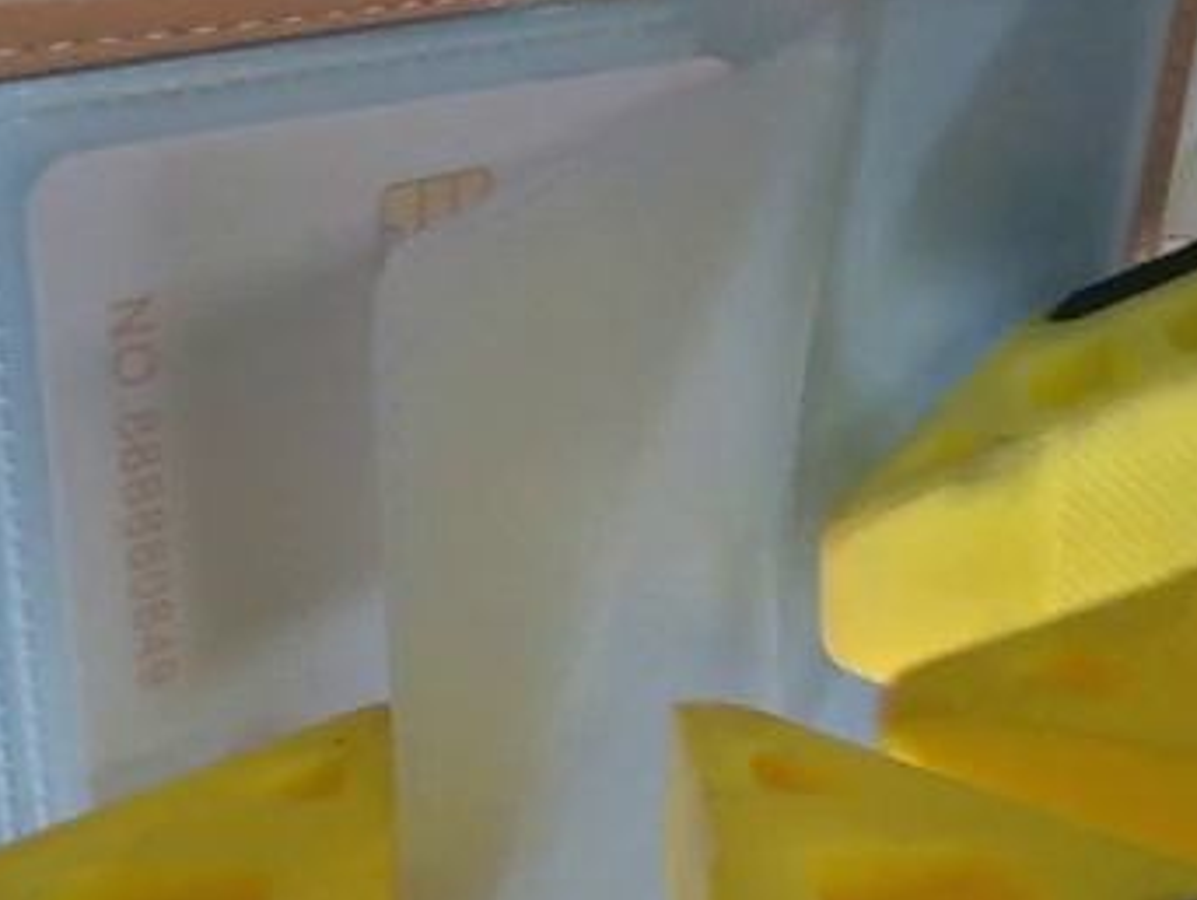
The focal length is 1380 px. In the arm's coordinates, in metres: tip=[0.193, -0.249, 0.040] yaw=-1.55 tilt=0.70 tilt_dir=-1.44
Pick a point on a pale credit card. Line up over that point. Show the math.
Pale credit card: pixel (229, 369)
Going straight down, the gripper lands at: (405, 653)
Error right in the image ~ -0.012 m
Error up in the image ~ 0.028 m
Image right, in the arm's axes = (cos(yaw), sin(yaw)) = (cos(-1.55), sin(-1.55)) = (0.021, -1.000)
Image up, in the arm's axes = (-sin(yaw), cos(yaw)) = (1.000, 0.021)
Move = error right * image right + error up * image up = -0.012 * (0.021, -1.000) + 0.028 * (1.000, 0.021) = (0.028, 0.013) m
Target = tip + move = (0.193, -0.249) + (0.028, 0.013) = (0.221, -0.236) m
Length of the move = sqrt(0.028**2 + 0.013**2) = 0.031 m
Already lined up (within 0.02 m)? 0.031 >= 0.02, so no
